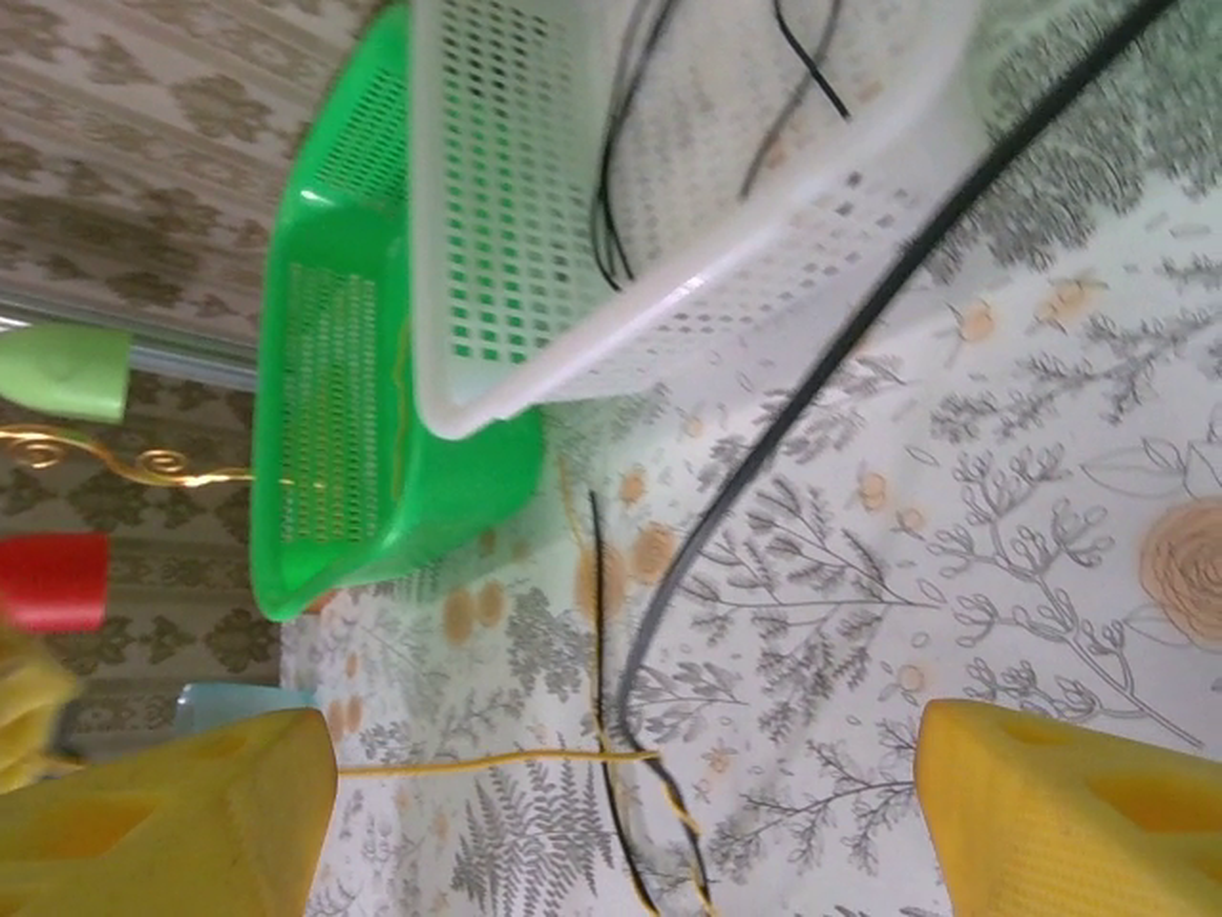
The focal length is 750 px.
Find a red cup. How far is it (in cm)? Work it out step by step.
Location: (52, 574)
Endpoints: (54, 533), (54, 633)
Size in pixels = 633 - 533 = 100 px
Actual size ~ 7.9 cm
Depth = focal length * actual size / size in pixels = 750 * 7.9 / 100 = 59.2 cm
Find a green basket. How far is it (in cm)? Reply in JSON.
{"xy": [363, 495], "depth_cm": 57.9}
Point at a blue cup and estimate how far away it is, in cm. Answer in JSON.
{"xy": [210, 705], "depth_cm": 60.2}
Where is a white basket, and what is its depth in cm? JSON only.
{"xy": [520, 325], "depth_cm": 37.4}
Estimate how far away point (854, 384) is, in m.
0.29
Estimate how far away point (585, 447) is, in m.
0.41
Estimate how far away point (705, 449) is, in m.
0.34
